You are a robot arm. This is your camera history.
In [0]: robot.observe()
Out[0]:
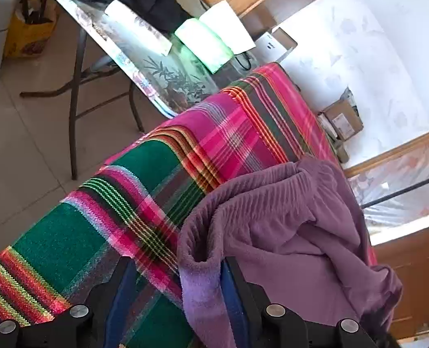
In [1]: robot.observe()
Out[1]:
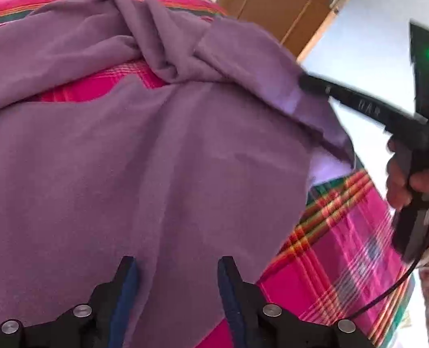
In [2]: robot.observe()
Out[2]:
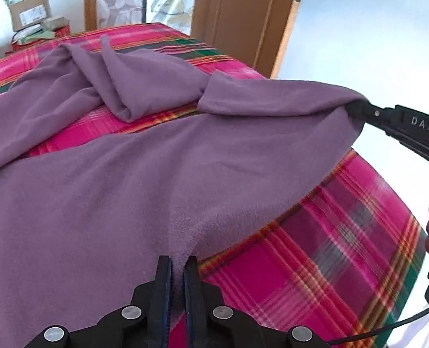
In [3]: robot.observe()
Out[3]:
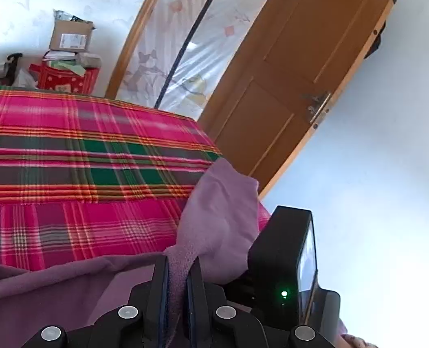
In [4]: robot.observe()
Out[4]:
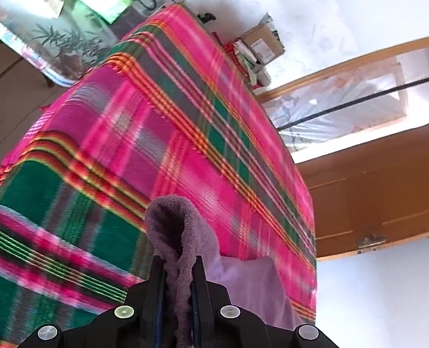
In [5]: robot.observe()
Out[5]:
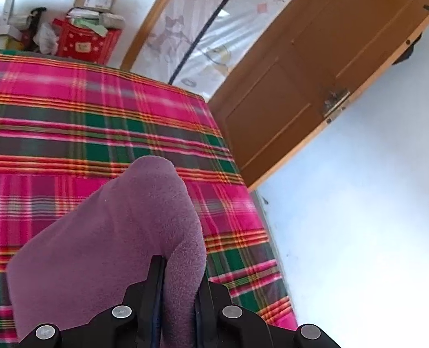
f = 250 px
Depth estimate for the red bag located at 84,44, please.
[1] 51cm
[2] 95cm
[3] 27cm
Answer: [2] 95cm
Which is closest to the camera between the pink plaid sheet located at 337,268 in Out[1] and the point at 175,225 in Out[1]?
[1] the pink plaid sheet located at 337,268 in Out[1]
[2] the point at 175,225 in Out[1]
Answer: [2] the point at 175,225 in Out[1]
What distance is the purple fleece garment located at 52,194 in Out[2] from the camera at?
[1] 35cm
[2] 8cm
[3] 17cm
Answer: [3] 17cm
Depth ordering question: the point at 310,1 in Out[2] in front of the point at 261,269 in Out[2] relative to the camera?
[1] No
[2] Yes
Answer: [1] No
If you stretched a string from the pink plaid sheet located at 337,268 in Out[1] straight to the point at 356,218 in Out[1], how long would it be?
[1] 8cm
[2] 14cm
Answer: [1] 8cm
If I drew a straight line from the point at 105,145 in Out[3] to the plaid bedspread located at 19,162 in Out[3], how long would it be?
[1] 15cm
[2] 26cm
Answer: [1] 15cm
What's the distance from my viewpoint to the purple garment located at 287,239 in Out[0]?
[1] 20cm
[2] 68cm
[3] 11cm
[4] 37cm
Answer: [1] 20cm
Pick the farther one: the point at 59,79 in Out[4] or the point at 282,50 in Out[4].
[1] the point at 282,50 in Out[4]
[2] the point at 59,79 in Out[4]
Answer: [1] the point at 282,50 in Out[4]
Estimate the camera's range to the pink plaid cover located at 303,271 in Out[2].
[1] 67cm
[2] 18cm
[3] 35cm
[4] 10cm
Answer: [2] 18cm
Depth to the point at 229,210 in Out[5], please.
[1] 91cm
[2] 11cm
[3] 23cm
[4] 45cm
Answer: [4] 45cm
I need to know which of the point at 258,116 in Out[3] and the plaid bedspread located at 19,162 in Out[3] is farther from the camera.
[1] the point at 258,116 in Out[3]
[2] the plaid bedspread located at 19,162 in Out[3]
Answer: [1] the point at 258,116 in Out[3]
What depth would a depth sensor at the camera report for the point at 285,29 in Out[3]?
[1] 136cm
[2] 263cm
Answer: [1] 136cm
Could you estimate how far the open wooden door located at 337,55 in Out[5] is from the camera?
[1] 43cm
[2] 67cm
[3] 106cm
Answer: [3] 106cm
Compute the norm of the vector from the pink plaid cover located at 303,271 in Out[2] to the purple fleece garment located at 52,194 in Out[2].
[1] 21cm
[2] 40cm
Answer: [1] 21cm
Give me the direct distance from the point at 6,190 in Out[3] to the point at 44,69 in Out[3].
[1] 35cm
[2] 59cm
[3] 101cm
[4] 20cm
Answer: [3] 101cm
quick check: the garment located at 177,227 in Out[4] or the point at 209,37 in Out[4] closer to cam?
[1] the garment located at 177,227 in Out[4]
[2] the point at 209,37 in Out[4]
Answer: [1] the garment located at 177,227 in Out[4]
